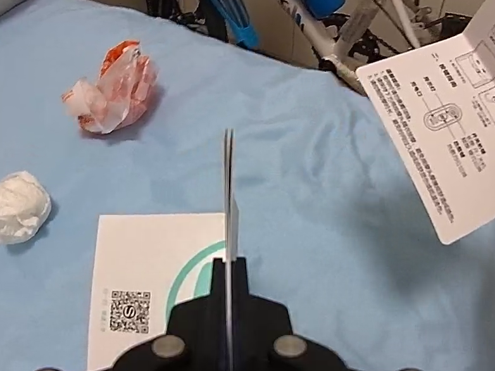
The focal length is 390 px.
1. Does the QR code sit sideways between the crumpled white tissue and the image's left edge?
no
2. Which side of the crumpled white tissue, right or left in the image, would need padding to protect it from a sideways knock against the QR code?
right
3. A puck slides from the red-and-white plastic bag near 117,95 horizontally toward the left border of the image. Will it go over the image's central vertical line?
no
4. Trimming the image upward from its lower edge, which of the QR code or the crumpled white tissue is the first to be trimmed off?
the QR code
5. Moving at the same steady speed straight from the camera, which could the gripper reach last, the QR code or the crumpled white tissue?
the crumpled white tissue
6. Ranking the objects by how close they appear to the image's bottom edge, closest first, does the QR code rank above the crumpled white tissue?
yes
